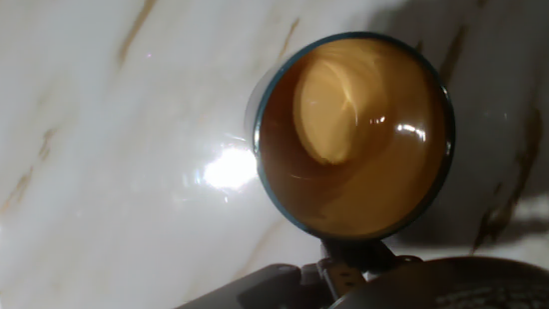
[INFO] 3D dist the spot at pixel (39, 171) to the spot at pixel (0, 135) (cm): 3.6
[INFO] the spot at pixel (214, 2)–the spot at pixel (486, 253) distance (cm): 25.3
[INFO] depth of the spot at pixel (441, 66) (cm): 30.1
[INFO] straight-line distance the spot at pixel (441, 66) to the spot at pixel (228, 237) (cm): 18.7
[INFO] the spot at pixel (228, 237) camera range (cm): 31.9
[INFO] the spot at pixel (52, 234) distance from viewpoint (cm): 32.4
